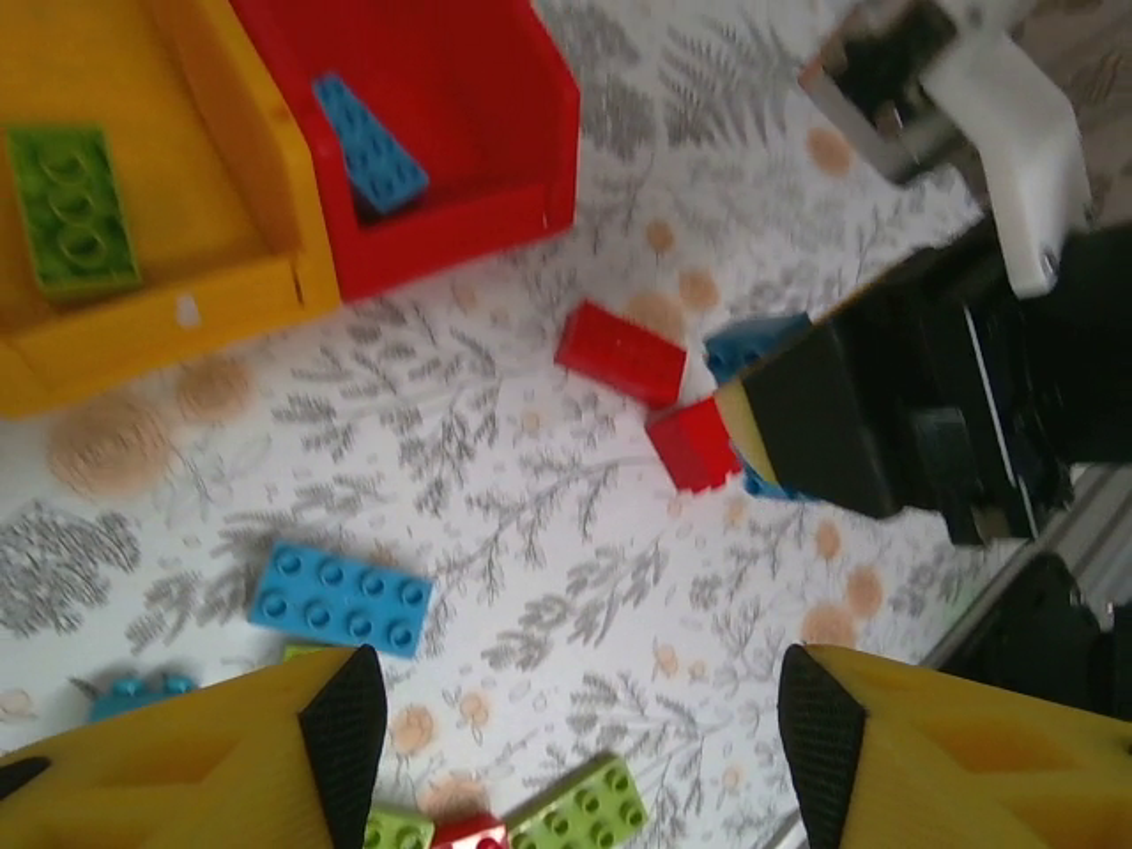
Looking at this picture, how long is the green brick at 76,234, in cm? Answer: 6.7
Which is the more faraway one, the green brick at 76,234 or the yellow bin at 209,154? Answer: yellow bin
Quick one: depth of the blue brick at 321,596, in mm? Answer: 261
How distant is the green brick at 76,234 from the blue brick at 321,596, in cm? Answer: 16.1
